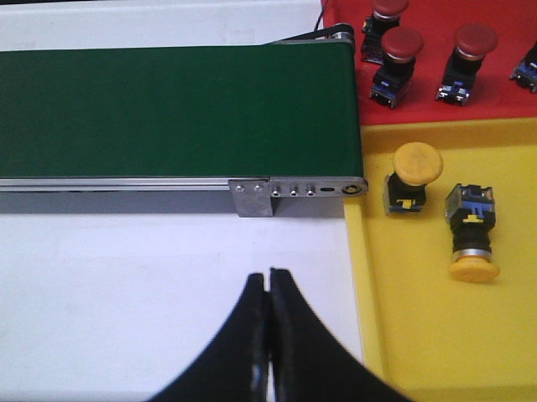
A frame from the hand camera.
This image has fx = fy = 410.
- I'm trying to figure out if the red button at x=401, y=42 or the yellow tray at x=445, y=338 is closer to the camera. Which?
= yellow tray
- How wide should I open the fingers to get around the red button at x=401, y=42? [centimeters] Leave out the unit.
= 3.7
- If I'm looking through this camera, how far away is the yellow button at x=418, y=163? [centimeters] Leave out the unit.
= 32.5
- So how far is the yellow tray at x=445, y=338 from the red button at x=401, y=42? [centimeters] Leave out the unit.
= 26.2
